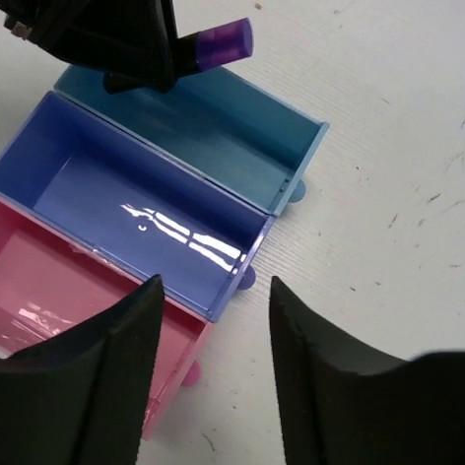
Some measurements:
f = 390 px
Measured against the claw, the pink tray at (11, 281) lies left.
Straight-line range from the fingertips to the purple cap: fifteen centimetres.
